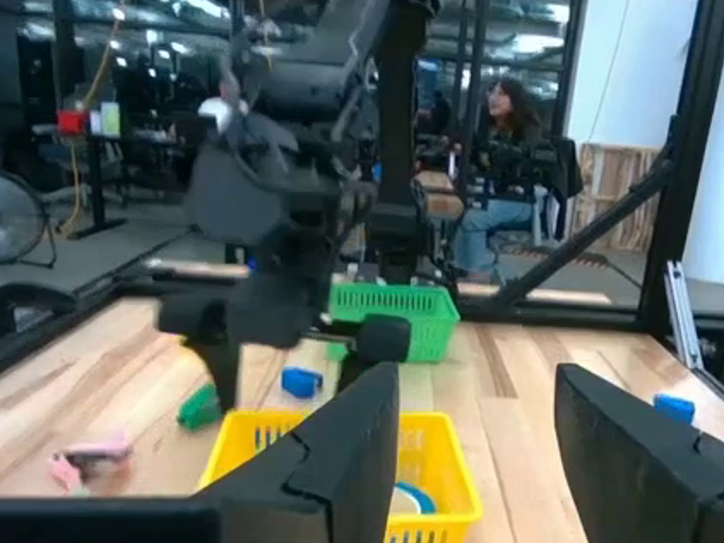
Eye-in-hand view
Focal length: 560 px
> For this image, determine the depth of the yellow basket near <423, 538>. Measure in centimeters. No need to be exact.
30 cm
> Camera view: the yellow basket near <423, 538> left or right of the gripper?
Left
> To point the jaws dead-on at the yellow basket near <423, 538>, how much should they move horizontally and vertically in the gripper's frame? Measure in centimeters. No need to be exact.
Left by 1 cm, then down by 17 cm
